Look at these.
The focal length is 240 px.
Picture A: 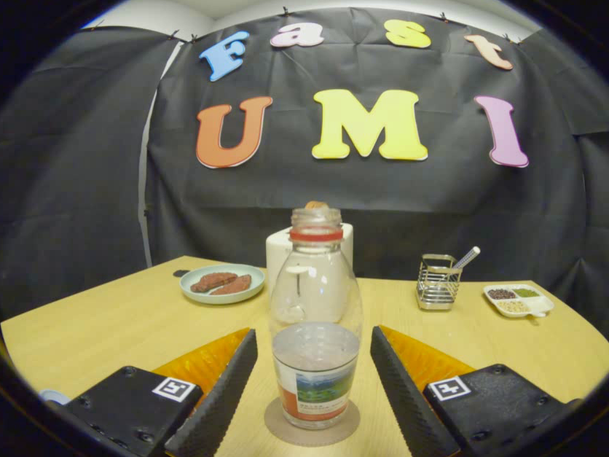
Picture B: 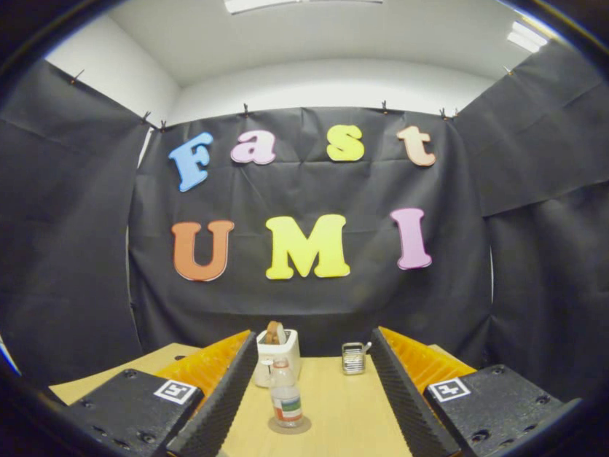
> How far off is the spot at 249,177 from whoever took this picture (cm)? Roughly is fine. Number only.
113
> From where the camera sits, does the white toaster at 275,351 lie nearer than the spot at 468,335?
Yes.
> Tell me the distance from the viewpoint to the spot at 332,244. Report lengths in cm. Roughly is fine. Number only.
98
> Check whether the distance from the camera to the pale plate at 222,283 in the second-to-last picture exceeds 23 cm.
Yes.
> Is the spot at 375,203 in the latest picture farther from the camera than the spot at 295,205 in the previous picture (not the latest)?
Yes.
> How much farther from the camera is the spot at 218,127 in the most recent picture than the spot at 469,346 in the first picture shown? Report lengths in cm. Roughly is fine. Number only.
106
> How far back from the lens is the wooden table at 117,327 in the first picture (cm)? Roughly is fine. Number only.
34
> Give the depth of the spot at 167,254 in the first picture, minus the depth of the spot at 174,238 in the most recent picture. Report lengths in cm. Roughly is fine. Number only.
-16
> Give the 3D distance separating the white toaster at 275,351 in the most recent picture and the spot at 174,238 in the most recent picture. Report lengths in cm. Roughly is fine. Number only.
84
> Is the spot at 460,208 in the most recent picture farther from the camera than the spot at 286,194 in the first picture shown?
Yes.
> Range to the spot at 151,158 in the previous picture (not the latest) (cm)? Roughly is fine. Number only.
92
